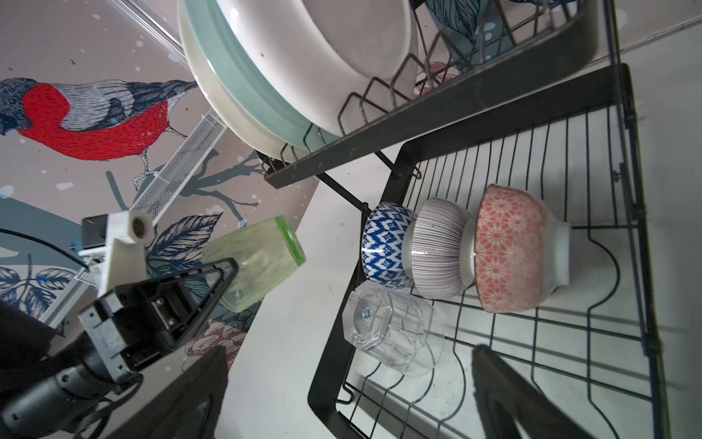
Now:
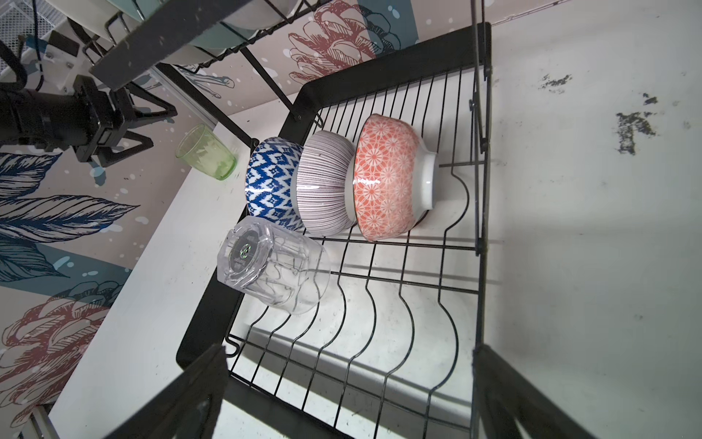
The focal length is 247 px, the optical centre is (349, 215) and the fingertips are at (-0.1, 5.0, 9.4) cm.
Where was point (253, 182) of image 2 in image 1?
[369, 246]
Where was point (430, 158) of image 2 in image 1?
[563, 231]
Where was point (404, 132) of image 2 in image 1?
[529, 208]
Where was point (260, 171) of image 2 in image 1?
[374, 237]
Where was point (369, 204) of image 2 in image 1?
[492, 282]
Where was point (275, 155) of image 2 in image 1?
[386, 222]
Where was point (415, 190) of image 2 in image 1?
[547, 268]
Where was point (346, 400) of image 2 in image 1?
out of view
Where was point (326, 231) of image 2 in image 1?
[439, 296]
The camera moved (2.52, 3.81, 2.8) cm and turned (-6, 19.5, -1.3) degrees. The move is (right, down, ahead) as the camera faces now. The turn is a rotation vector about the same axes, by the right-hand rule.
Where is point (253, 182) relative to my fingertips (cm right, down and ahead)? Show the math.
Match in image 1: (369, 246)
Lens distortion: small, but non-square pixels can throw off triangulation
Depth by eye ~ 26.7 cm
Right of the camera ~ -10.4 cm
Down from the camera ~ -3.4 cm
Offset = (right, down, depth) - fingertips = (-10.4, -3.4, 26.7) - (-0.1, 5.0, 9.4) = (-10.3, -8.4, 17.3) cm
Between the fingers? no
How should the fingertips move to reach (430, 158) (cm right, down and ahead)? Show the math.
Match in image 1: (563, 231)
Lens distortion: small, but non-square pixels can throw off triangulation
Depth by eye ~ 21.0 cm
Right of the camera ~ 6.8 cm
Down from the camera ~ -4.5 cm
Offset = (right, down, depth) - fingertips = (6.8, -4.5, 21.0) - (-0.1, 5.0, 9.4) = (6.9, -9.5, 11.6) cm
Between the fingers? no
